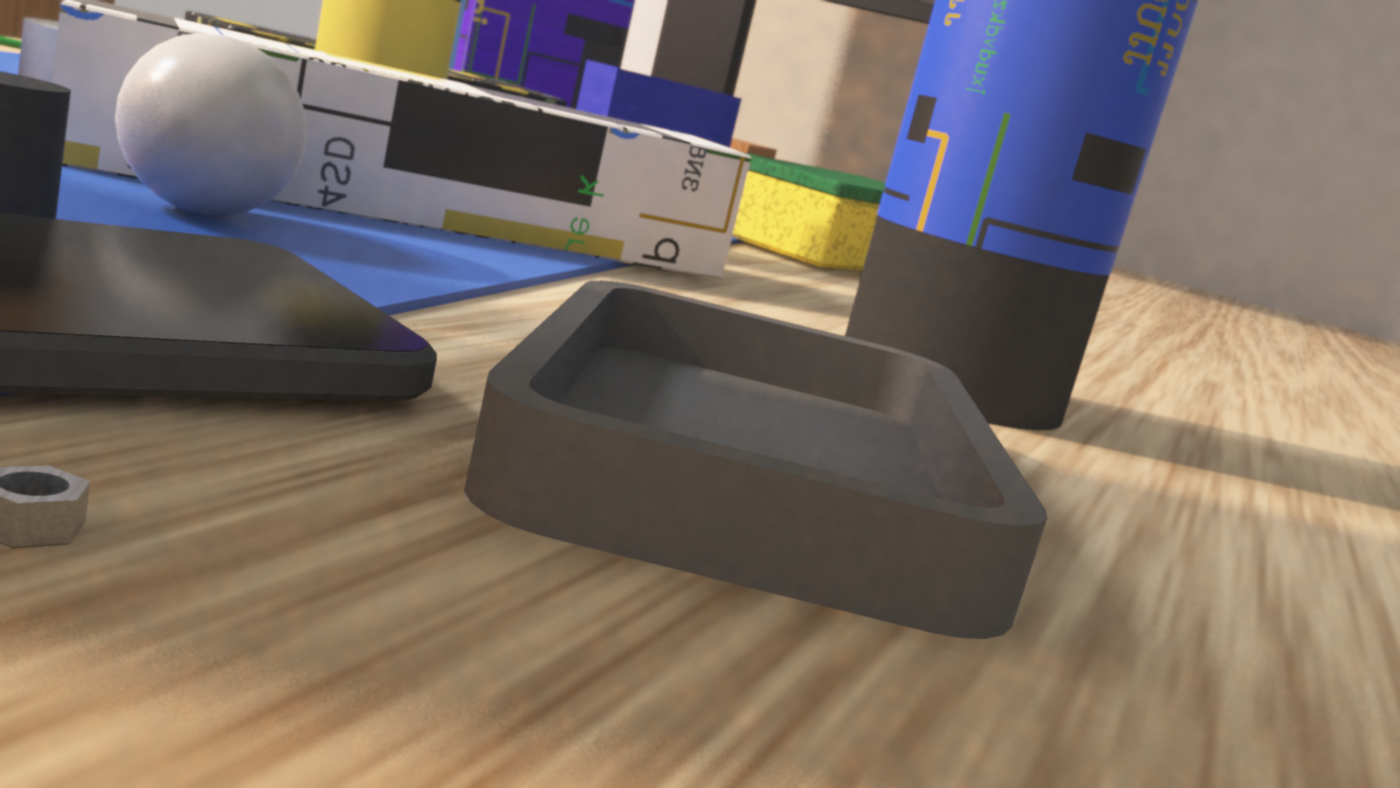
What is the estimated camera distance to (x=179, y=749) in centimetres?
10.0

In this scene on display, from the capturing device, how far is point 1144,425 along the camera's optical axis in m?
0.347

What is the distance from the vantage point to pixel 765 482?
0.159 metres

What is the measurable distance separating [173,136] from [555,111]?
120mm

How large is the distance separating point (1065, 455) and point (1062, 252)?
4.7cm

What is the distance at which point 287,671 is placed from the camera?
0.378 feet

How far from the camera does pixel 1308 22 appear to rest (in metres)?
0.959

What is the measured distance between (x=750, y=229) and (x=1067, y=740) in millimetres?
403

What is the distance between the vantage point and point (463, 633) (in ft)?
0.430

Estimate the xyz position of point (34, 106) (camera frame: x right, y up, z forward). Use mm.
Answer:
(-124, 54, 232)

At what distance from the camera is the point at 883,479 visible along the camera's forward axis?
0.217 meters

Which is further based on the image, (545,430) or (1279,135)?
(1279,135)

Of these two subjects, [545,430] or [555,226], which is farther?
[555,226]

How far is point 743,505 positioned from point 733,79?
74.2cm

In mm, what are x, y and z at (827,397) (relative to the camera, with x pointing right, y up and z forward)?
(28, -1, 269)

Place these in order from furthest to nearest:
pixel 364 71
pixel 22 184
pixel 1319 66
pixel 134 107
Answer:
1. pixel 1319 66
2. pixel 364 71
3. pixel 134 107
4. pixel 22 184

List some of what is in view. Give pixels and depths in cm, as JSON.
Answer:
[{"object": "box", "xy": [440, 151], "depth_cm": 35.8}, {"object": "nut", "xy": [41, 513], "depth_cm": 12.6}]

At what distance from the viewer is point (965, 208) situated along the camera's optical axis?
0.951 feet
